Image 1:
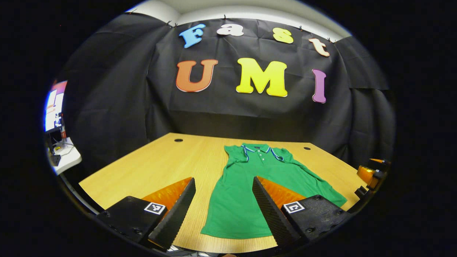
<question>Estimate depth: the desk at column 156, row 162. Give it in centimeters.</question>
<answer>Approx. 36.9 cm</answer>
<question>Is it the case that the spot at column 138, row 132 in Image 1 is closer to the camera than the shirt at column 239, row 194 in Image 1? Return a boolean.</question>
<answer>False</answer>
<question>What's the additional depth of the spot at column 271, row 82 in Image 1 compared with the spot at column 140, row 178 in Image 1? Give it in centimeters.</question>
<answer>Approx. 43.1 cm</answer>
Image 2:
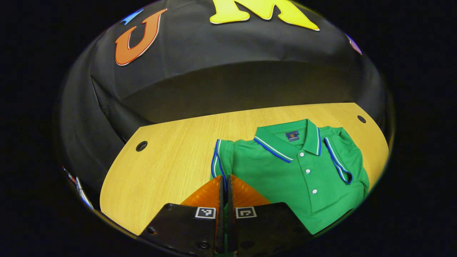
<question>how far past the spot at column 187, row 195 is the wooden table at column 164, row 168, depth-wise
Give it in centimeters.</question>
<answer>Approx. 5.9 cm</answer>
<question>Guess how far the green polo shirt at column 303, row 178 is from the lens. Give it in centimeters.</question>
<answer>Approx. 14.2 cm</answer>
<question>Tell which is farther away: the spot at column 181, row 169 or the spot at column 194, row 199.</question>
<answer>The spot at column 181, row 169</answer>
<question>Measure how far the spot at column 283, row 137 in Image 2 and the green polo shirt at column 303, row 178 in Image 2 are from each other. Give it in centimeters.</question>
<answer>Approx. 11.7 cm</answer>
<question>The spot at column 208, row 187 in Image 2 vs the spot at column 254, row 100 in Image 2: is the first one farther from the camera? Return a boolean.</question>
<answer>False</answer>
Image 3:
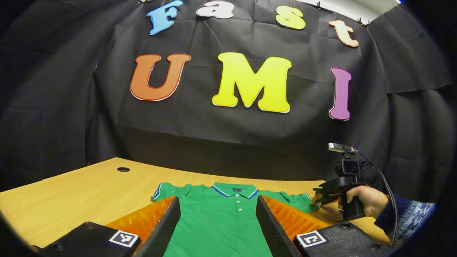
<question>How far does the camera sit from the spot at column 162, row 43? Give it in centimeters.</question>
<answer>Approx. 71.8 cm</answer>
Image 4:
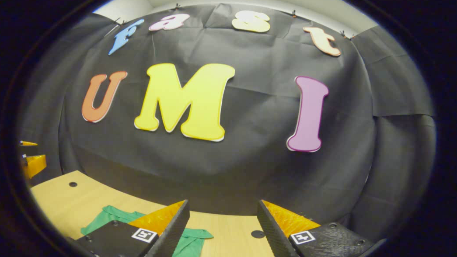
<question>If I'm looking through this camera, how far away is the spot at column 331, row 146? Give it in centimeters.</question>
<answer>Approx. 44.9 cm</answer>
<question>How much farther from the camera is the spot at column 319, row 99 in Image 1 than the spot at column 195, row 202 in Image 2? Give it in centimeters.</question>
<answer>58.0 cm</answer>
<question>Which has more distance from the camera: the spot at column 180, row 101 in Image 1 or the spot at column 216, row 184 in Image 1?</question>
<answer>The spot at column 180, row 101 in Image 1</answer>
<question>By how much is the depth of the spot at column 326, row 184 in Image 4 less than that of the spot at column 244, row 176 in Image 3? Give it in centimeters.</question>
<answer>25.4 cm</answer>
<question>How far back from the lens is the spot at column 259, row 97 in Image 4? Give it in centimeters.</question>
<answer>Approx. 46.5 cm</answer>
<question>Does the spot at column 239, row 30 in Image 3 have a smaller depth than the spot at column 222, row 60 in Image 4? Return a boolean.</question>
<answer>False</answer>
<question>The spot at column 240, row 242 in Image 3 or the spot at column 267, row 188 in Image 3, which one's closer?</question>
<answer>The spot at column 240, row 242 in Image 3</answer>
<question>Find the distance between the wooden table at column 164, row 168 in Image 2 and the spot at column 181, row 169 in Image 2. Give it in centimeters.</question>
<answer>Approx. 5.0 cm</answer>
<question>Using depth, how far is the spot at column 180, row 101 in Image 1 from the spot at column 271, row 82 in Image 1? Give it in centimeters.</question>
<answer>Approx. 63.0 cm</answer>
